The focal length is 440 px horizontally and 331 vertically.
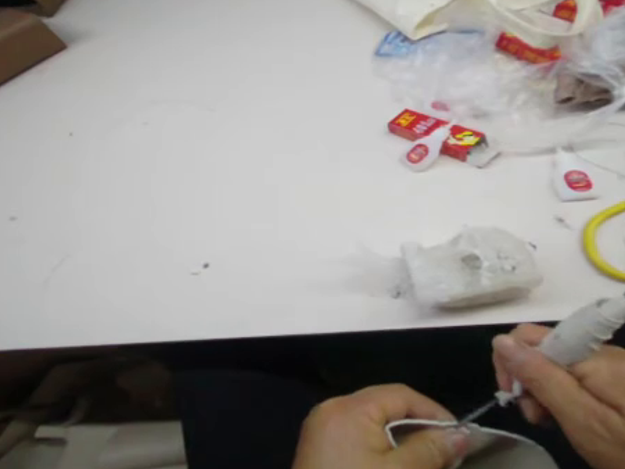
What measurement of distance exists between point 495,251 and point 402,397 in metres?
0.149

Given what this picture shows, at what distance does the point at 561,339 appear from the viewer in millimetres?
257

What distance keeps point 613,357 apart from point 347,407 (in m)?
0.151

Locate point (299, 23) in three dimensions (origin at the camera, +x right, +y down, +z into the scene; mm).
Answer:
(-24, -472, 654)

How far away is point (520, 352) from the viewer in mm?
271

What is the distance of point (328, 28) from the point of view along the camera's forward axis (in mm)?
623

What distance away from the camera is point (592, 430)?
25.1 cm

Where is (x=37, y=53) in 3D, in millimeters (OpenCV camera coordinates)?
(-533, -463, 780)

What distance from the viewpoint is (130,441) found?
35.21 inches

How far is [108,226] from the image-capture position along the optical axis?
1.820 feet

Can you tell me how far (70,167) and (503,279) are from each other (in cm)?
59.1

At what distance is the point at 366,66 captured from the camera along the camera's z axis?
1.821 ft

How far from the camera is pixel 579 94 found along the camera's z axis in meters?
0.409

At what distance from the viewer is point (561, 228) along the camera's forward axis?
1.290ft

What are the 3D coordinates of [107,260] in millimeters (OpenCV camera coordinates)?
(-229, 31, 526)
